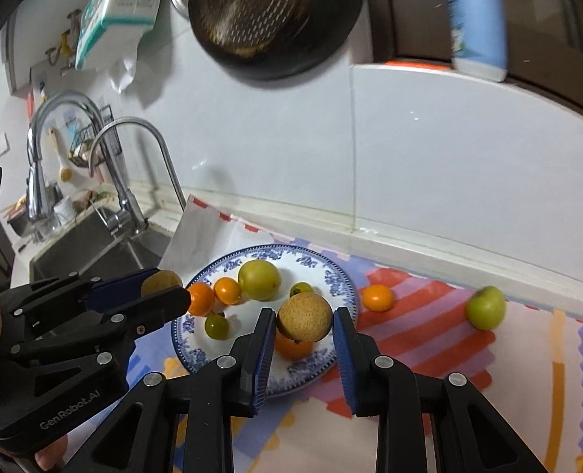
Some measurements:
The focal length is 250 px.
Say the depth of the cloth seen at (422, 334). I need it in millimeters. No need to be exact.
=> 227
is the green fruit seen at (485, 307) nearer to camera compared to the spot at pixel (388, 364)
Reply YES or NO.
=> NO
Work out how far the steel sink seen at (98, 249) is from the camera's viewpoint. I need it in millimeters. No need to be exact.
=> 507
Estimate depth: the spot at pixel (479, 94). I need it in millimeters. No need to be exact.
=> 151
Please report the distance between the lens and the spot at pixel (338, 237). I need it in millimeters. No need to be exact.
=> 328
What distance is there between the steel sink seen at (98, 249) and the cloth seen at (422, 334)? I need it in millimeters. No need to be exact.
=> 706
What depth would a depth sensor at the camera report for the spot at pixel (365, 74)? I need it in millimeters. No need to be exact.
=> 203
